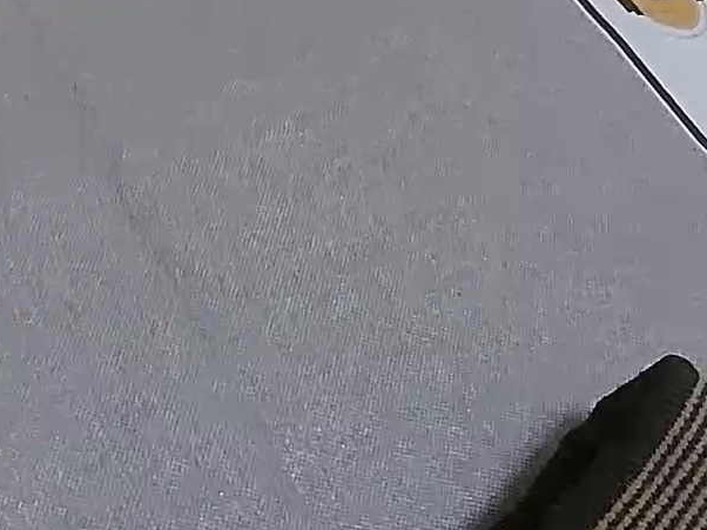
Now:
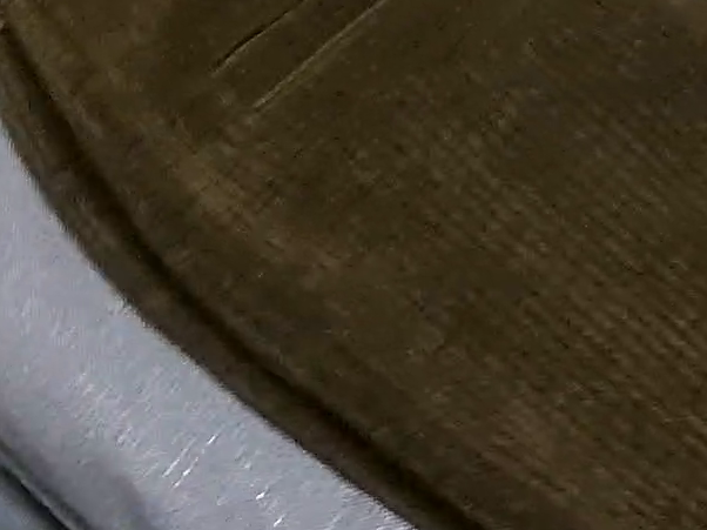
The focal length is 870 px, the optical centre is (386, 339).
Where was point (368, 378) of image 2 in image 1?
out of view
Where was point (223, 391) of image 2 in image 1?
out of view
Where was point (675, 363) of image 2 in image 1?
out of view
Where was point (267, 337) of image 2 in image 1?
out of view
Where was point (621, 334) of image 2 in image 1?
out of view
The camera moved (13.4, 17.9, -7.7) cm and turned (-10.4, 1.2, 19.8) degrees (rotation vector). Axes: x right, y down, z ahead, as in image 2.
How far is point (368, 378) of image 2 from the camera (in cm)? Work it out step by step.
Same point in image 1: out of view, so can't triangulate
Depth ≈ 22.6 cm
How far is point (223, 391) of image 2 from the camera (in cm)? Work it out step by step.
Same point in image 1: out of view, so can't triangulate
Depth ≈ 24.6 cm
